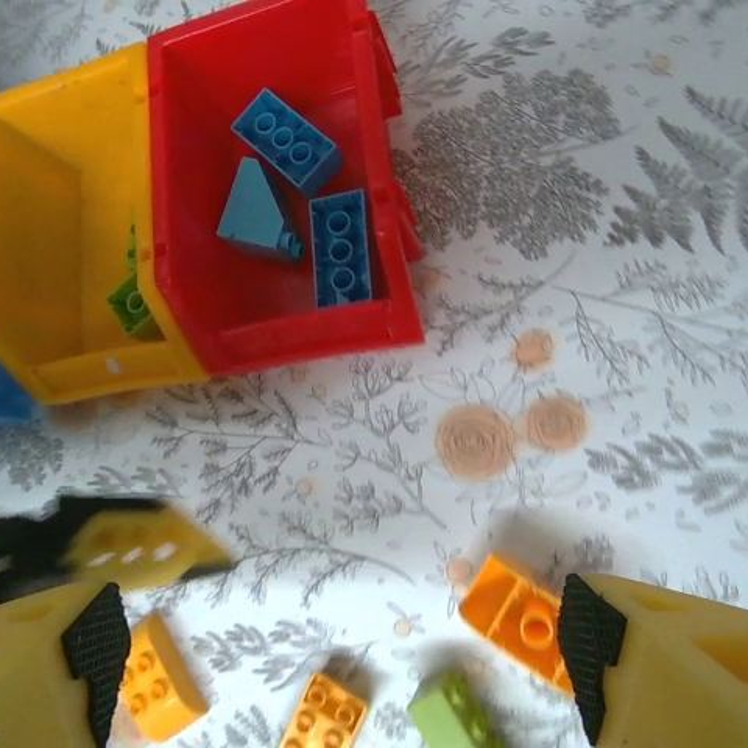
Prompt: Say which is more distant from the camera: the red container at (x=245, y=310) or the green brick at (x=449, y=717).
Response: The red container

